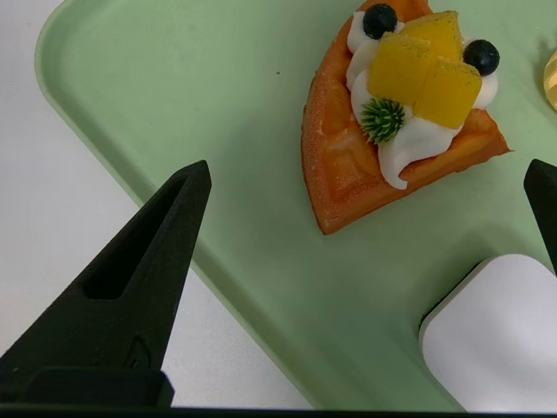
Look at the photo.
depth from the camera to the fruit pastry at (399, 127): 14.4 cm
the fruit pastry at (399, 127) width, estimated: 7.7 cm
